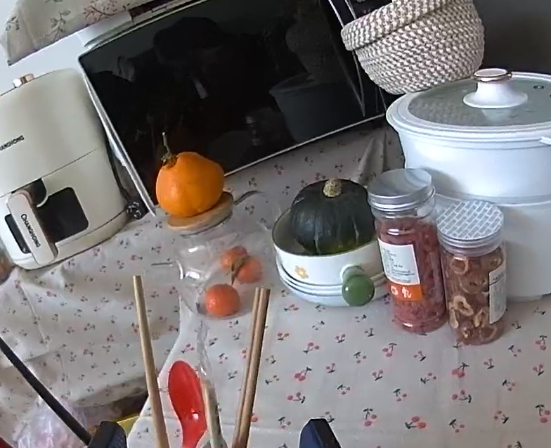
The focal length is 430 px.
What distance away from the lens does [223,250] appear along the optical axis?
0.513 meters

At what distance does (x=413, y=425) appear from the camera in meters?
0.308

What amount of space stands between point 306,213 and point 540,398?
0.965 ft

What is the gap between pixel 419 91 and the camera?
0.467 metres

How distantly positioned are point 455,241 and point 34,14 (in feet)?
1.657

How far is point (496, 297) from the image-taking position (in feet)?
1.092

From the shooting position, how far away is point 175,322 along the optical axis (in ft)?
2.261

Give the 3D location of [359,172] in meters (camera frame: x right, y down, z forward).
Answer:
(0.134, -0.084, 0.681)

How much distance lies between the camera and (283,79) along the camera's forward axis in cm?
58.4

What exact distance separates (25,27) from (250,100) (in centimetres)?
30.9

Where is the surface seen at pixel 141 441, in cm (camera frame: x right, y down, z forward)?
(-13.0, 21.1, 37.2)

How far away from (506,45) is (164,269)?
26.71 inches

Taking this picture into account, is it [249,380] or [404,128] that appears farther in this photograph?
[404,128]

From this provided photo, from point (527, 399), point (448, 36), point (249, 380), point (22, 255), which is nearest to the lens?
point (249, 380)

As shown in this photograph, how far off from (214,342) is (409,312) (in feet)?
0.729

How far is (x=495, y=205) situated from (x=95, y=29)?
0.485m

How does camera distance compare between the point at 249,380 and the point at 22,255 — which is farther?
the point at 22,255

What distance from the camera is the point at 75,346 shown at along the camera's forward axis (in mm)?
639

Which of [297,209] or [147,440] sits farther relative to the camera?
[297,209]

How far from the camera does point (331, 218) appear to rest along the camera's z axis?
45.3cm

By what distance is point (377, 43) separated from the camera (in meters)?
0.443

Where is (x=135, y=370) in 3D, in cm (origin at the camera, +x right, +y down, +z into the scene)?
(-23.1, 23.9, 65.8)

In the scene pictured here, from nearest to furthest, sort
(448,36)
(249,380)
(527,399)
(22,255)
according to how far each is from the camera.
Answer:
(249,380), (527,399), (448,36), (22,255)
